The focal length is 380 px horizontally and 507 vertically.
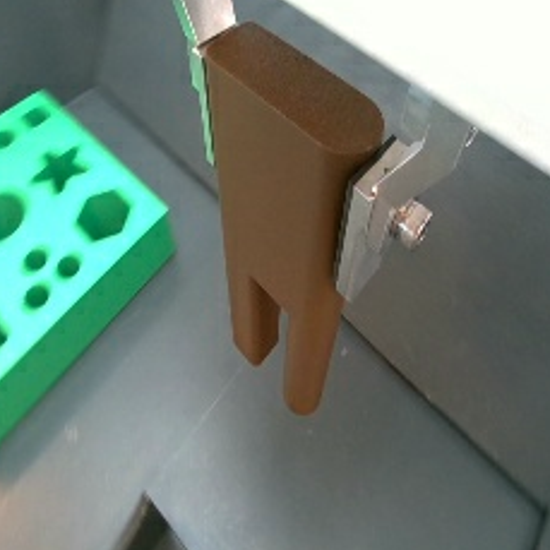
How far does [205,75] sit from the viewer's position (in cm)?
13.1

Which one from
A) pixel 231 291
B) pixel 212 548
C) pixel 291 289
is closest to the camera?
pixel 291 289

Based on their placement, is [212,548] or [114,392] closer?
[212,548]

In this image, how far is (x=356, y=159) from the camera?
10.5cm

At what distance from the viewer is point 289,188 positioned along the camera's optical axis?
124 millimetres

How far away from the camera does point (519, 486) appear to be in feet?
1.01

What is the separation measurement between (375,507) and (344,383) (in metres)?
0.08

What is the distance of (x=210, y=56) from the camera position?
4.89 inches

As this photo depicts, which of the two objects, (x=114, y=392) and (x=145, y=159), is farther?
(x=145, y=159)

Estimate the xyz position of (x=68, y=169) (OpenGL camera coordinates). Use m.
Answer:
(-0.226, 0.087, -0.404)

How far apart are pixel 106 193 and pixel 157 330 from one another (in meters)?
0.12

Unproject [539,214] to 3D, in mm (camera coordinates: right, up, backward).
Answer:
(206, 35, -292)

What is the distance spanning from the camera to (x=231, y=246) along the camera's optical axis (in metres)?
0.18

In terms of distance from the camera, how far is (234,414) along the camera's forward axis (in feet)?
1.08

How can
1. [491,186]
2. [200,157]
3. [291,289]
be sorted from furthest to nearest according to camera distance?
[200,157] > [491,186] > [291,289]

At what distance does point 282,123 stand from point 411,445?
284 mm

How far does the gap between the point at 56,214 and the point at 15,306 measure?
7.9 cm

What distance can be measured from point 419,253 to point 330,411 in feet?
0.43

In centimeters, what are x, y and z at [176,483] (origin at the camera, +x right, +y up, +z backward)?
(-8.0, -12.8, -30.2)

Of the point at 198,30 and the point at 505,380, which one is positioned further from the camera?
the point at 505,380

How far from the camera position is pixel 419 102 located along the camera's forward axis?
92 millimetres

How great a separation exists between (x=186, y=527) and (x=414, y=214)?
0.27 m

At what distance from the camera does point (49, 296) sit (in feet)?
1.07
